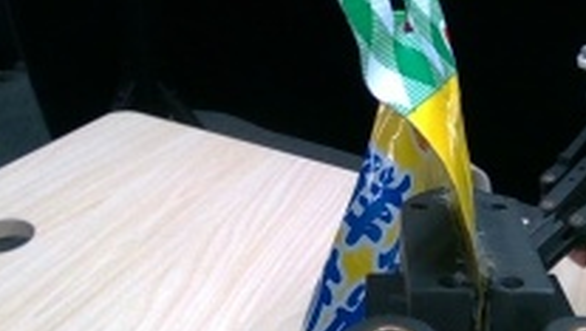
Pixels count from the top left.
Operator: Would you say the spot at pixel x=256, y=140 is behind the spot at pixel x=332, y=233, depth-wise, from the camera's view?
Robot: Yep
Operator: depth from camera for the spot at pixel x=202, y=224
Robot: About 56.7 centimeters
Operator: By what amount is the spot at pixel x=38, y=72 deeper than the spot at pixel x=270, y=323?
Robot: About 119.1 centimeters
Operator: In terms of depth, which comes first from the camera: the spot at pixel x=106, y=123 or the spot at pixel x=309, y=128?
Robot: The spot at pixel x=106, y=123
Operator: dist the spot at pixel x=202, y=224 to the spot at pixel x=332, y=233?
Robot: About 11.6 centimeters
